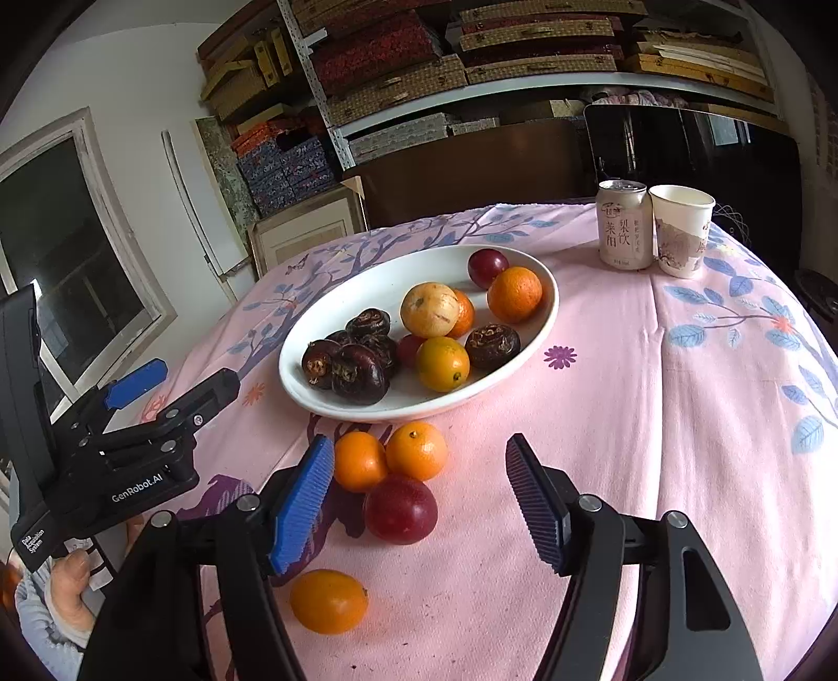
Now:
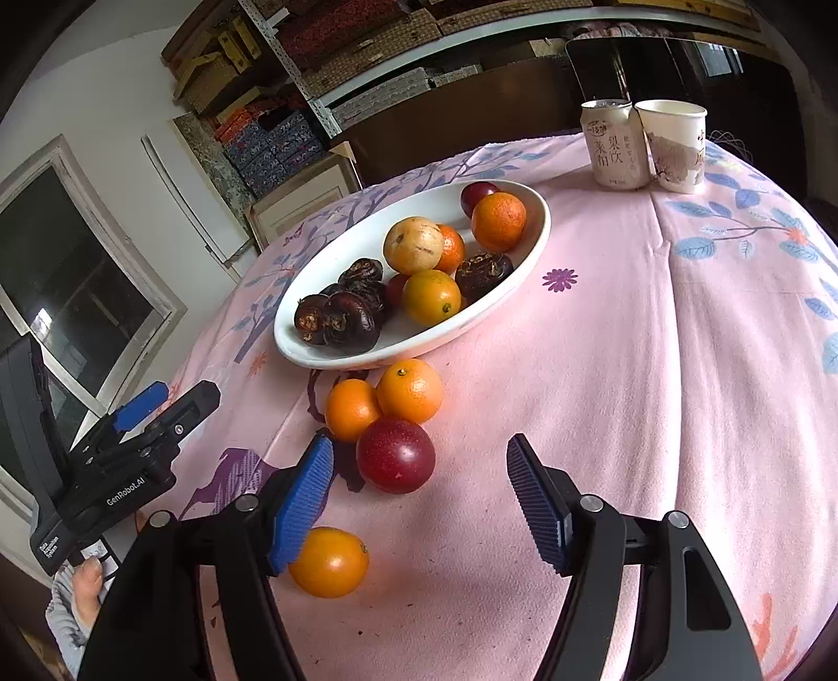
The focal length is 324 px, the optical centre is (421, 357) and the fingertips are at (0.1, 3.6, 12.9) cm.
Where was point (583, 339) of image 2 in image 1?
[577, 416]
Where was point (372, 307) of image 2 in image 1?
[382, 363]
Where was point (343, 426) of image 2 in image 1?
[350, 477]
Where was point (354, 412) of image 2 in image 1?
[362, 465]
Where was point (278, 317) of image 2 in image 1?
[283, 354]
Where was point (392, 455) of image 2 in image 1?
[397, 510]
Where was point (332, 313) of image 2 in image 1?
[343, 363]
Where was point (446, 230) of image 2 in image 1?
[460, 297]
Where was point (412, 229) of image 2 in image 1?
[433, 296]
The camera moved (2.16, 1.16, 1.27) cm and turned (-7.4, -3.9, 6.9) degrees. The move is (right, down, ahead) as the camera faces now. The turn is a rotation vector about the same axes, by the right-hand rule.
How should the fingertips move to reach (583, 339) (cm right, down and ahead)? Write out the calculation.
In image 1: (577, 416)
Lens distortion: too large to triangulate
Depth ≈ 16.8 cm
Right of the camera ≈ 9.2 cm
Down from the camera ≈ -1.0 cm
From the fingertips = (right, down, depth) - fingertips = (9.2, -1.0, 16.8) - (0.1, 3.6, 12.9) = (9.1, -4.6, 3.9) cm
Between the fingers? no
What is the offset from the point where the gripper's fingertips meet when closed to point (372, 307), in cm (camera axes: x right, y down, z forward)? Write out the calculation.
In image 1: (382, 363)
Lens distortion: small
Without the rotation = (382, 363) rotated by (7.4, 3.9, -6.9) degrees = (403, 325)
Disparity in x = 403 - 372 = 31 px
Pixels from centre = 403 - 421 = -18 px
Depth = (focal length × move right - pixels from centre × move ahead) / disparity = (324 × 2.16 - (-18) × 1.27) / 31 = (699.84 - (-22.86)) / 31 = 722.7 / 31 = 23.3 cm
Right of the camera = (x - centre x) × depth / focal length = (372 - 421) × 23.3 / 324 = -3.5 cm
Down from the camera = (y - centre y) × depth / focal length = (307 - 357) × 23.3 / 324 = -3.6 cm
From the fingertips = (right, down, depth) - fingertips = (-3.5, -3.6, 23.3) - (0.1, 3.6, 12.9) = (-3.6, -7.2, 10.4) cm
Between the fingers? no
